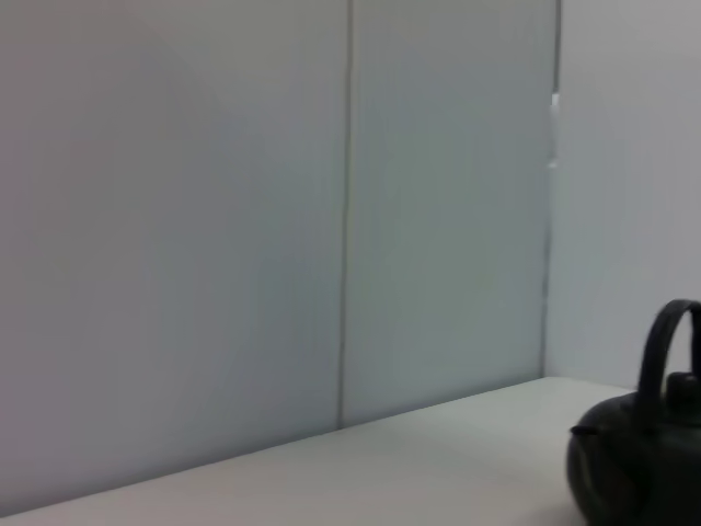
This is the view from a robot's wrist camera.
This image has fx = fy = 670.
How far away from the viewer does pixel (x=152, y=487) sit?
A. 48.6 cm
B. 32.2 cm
A. 48.6 cm
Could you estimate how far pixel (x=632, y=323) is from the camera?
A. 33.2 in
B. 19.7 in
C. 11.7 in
A. 33.2 in
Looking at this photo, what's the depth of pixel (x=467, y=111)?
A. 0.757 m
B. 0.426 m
A. 0.757 m
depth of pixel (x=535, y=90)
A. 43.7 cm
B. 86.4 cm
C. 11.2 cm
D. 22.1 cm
B. 86.4 cm
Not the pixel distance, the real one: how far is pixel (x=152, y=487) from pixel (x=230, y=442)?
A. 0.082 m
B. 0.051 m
A. 0.082 m
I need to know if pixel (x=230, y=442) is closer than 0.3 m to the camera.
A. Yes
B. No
B. No
